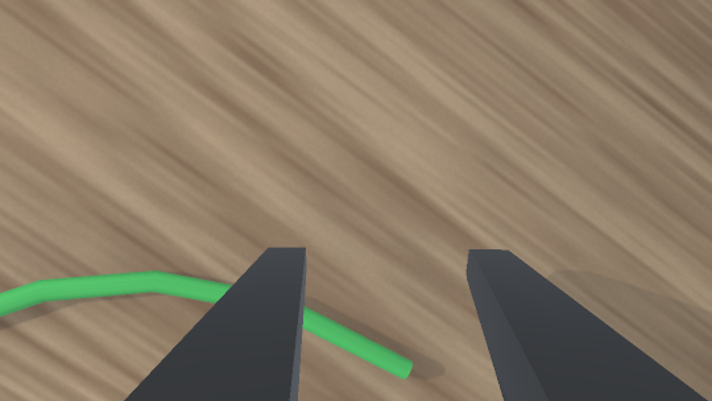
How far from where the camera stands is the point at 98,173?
12.6cm

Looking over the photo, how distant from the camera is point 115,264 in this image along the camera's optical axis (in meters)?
0.126

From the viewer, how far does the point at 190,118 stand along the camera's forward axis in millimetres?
131

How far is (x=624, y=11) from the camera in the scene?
158mm

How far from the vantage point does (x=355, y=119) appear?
0.459 ft

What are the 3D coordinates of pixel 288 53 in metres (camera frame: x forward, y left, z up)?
(0.137, 0.016, 0.035)

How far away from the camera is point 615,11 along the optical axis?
157mm

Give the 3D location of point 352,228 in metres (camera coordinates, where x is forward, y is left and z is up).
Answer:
(0.138, 0.001, -0.007)

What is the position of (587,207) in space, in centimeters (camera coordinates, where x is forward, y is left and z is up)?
(15.2, -5.9, -0.2)

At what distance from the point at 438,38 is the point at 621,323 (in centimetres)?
8.6

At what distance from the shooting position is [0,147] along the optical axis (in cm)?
12.2

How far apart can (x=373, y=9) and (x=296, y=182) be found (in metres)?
0.047

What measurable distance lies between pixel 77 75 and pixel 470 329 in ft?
0.355

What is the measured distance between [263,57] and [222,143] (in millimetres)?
23

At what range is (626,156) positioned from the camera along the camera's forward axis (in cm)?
15.5

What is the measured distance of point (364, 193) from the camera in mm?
139

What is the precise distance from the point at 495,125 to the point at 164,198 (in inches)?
3.23

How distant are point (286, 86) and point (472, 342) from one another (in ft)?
0.250
